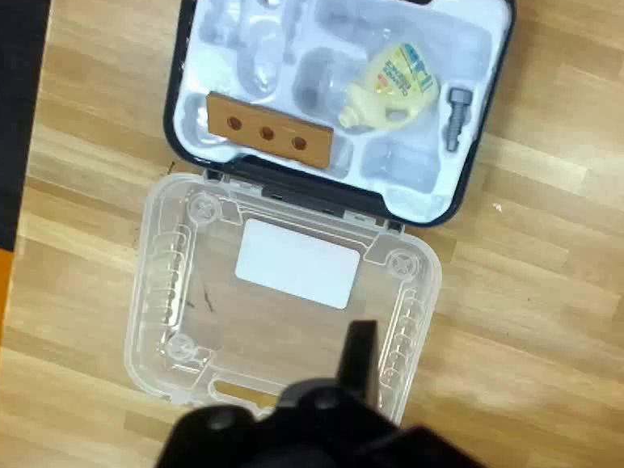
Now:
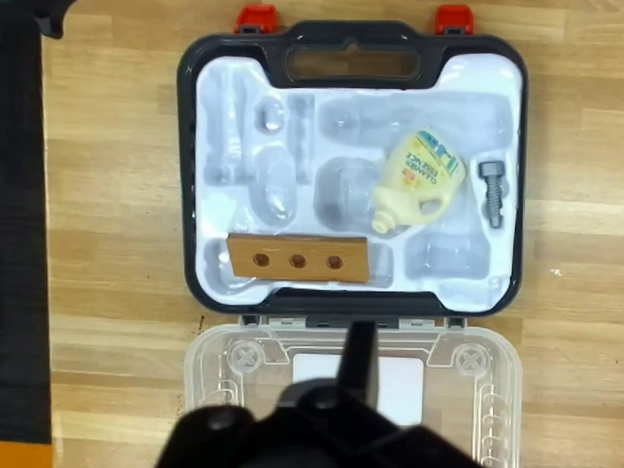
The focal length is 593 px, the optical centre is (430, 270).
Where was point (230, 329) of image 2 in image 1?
[194, 179]
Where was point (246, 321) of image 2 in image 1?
[210, 175]
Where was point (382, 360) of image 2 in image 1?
[324, 245]
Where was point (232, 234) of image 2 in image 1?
[213, 92]
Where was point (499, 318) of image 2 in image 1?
[436, 234]
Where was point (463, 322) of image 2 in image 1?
[401, 228]
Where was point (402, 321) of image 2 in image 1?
[347, 212]
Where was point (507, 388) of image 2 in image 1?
[425, 296]
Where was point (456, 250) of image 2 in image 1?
[413, 162]
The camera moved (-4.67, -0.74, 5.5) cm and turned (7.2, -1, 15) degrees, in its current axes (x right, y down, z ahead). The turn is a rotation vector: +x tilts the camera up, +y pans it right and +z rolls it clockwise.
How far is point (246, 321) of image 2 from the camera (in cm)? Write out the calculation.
Match in image 1: (210, 175)
Lens distortion: small
With the camera's turn undone = (210, 175) rotated by (-7.2, 1, -15) degrees = (216, 308)
Shift in x = 216 − 246 = -30 px
Pixels from centre = 216 − 430 = -214 px
Depth = (focal length × move right − pixels from centre × move ahead) ÷ shift = (593 × (-4.67) − (-214) × 5.5) ÷ (-30) = (-2769.31 − (-1177)) ÷ (-30) = -1592.31 ÷ (-30) = 53.1 cm
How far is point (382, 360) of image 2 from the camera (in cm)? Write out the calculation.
Match in image 1: (324, 245)
Lens distortion: small
With the camera's turn undone = (324, 245) rotated by (-7.2, 1, -15) degrees = (341, 346)
Shift in x = 341 − 382 = -41 px
Pixels from centre = 341 − 430 = -89 px
Depth = (focal length × move right − pixels from centre × move ahead) ÷ shift = (593 × (-4.67) − (-89) × 5.5) ÷ (-41) = (-2769.31 − (-489.5)) ÷ (-41) = -2279.81 ÷ (-41) = 55.6 cm
